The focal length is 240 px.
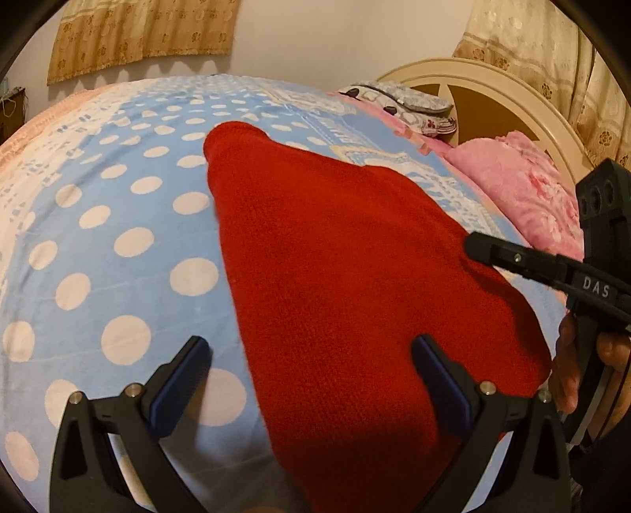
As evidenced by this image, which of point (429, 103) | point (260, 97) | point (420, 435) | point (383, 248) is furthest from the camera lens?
point (429, 103)

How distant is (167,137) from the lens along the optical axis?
233 millimetres

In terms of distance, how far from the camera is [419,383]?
0.289ft

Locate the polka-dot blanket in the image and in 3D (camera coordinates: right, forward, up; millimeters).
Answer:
[118, 220], at (-144, 139, 37)

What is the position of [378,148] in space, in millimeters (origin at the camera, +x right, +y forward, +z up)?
(130, 394, 224)

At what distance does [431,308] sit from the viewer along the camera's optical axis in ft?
0.40

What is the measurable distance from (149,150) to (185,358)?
246 millimetres

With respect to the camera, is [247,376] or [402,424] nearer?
[402,424]

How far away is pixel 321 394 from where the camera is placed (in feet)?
0.25

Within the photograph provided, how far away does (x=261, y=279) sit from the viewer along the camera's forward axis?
0.320 feet

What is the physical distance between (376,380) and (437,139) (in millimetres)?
1215

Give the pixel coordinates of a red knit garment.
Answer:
(335, 276)

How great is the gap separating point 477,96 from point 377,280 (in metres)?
1.27

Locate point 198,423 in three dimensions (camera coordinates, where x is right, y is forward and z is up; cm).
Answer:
(-4.9, 8.3, -6.8)

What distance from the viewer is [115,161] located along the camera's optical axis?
0.587ft

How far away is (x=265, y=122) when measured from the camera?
1.061ft

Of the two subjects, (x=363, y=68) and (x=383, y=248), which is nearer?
(x=383, y=248)

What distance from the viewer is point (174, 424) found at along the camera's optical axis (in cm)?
6.6
